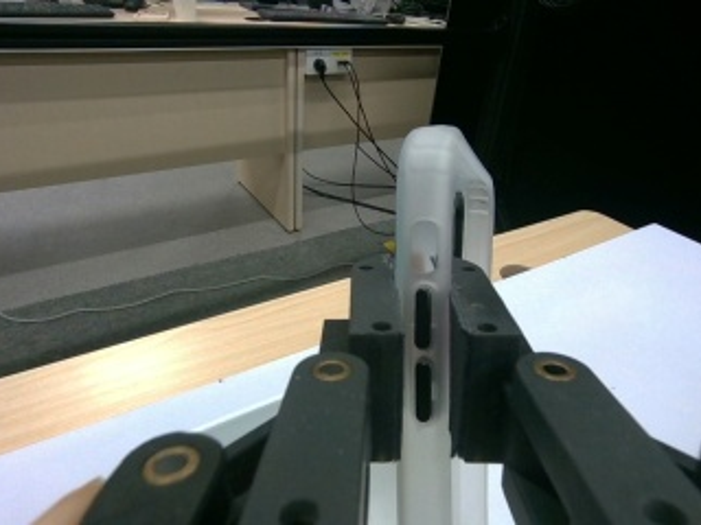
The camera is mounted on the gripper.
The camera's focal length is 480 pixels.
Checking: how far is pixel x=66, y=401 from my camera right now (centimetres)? 36 centimeters
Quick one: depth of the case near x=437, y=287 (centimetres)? 9 centimeters
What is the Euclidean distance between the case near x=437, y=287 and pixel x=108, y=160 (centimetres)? 162 centimeters
